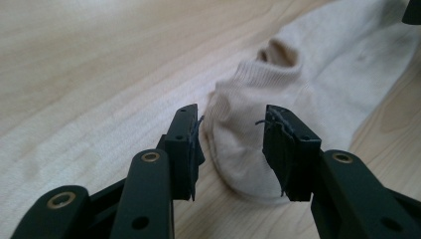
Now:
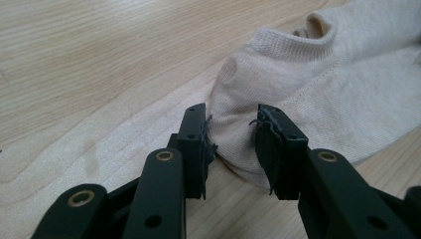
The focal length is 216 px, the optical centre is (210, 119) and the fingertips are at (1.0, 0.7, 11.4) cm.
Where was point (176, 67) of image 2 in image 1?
[123, 68]
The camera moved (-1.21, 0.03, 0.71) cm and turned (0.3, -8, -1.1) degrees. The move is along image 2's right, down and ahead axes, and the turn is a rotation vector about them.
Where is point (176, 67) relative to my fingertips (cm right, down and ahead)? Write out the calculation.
Same point in image 1: (123, 68)
Lens distortion: small
Without the rotation = (123, 68) rotated by (-0.3, 8, 1.1) degrees = (157, 70)
Parallax in x = 157 - 176 = -19 px
Pixels from centre = 157 - 210 = -53 px
Depth = (focal length * move right - pixels from centre * move ahead) / parallax = (216 * (-1.21) - (-53) * 0.71) / (-19) = (-261.36 - (-37.63)) / (-19) = -223.73 / (-19) = 11.8 cm
Right of the camera = (x - centre x) * depth / focal length = (176 - 210) * 11.8 / 216 = -1.9 cm
Down from the camera = (y - centre y) * depth / focal length = (67 - 119) * 11.8 / 216 = -2.8 cm
Offset = (right, down, depth) - fingertips = (-1.9, -2.8, 11.8) - (1.0, 0.7, 11.4) = (-2.9, -3.5, 0.4) cm
Is that point where the fingertips would close? no
